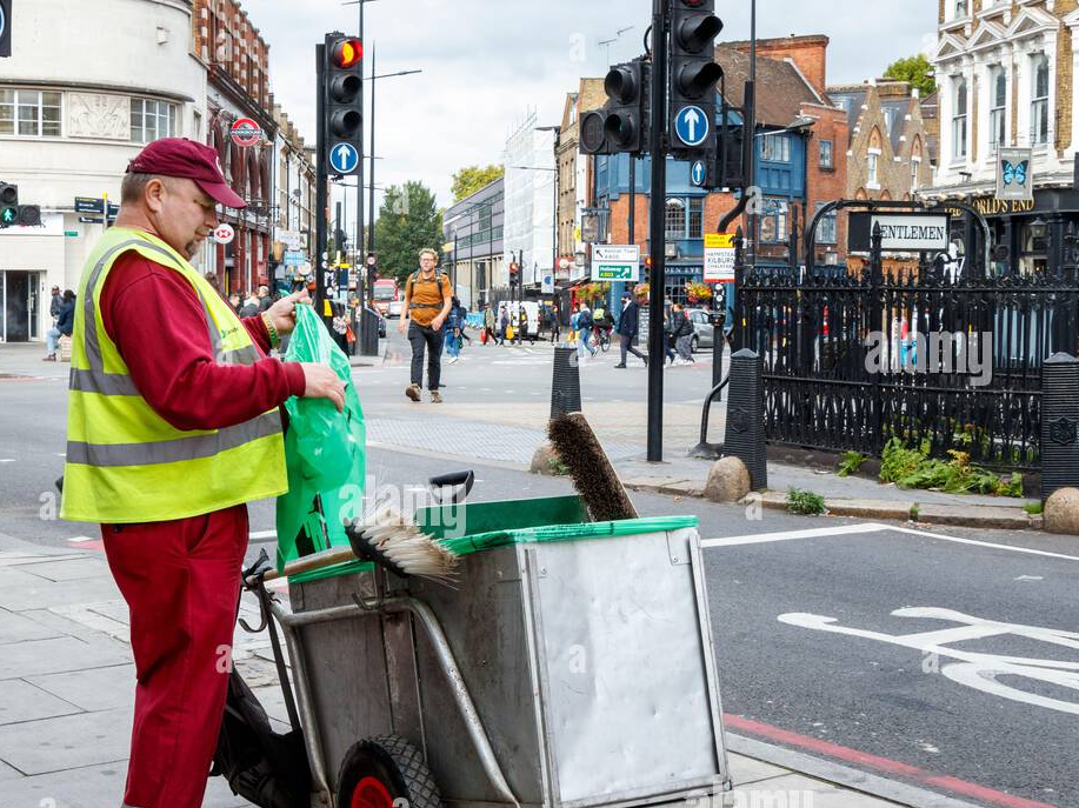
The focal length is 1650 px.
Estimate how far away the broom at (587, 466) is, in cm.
433.2
